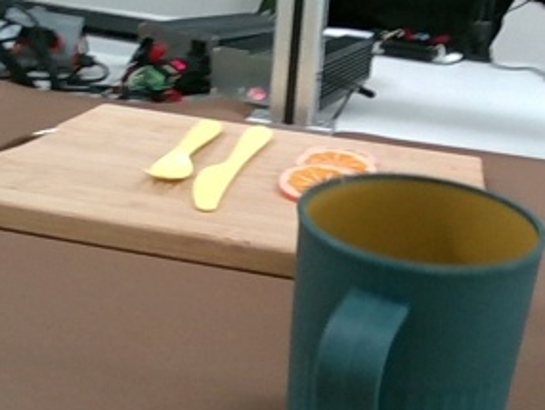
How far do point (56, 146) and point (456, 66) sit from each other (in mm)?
812

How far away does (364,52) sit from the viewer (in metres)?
0.95

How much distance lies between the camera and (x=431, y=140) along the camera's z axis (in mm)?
736

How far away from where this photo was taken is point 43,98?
2.399ft

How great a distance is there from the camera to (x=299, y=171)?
50.5cm

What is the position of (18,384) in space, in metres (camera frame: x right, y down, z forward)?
(-0.099, 0.070, 0.303)

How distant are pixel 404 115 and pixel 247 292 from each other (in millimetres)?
493

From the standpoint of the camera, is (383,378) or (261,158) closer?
(383,378)

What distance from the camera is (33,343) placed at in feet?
1.09

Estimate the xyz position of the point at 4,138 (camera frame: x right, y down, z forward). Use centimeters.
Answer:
(-21.0, -5.3, 60.5)

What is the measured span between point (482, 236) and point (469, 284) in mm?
64

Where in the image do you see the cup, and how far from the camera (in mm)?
(419, 351), 210 mm

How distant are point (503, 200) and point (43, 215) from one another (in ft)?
0.90

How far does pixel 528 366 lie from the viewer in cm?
33.6

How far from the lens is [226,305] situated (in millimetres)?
374

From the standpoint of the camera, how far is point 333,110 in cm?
82.6

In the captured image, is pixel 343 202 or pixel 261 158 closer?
pixel 343 202

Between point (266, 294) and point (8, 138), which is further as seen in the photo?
point (8, 138)
